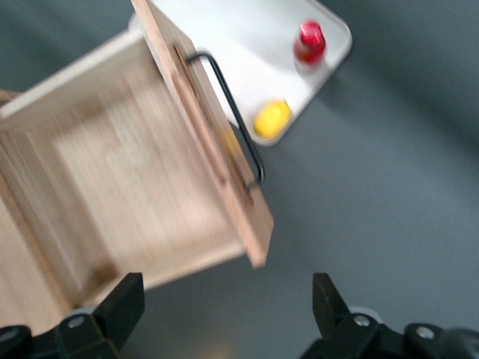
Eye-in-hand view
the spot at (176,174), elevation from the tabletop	8.9 in
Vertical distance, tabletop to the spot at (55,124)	9.0 in
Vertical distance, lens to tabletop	23.5 in
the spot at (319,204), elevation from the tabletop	0.0 in
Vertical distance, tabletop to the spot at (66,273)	11.2 in
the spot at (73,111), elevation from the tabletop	9.0 in
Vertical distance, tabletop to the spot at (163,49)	13.2 in
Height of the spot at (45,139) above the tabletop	9.1 in
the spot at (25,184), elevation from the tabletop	10.9 in
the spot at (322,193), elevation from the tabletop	0.0 in
